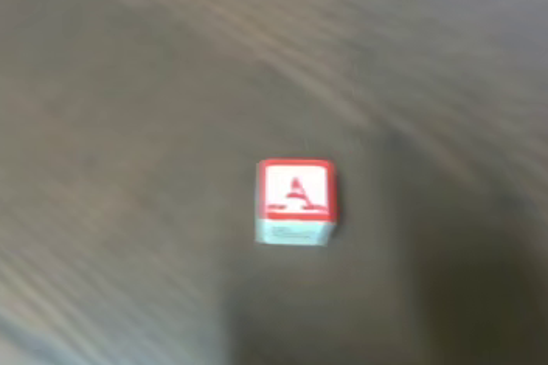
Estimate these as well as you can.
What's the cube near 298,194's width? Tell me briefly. Maybe 0.034 metres.
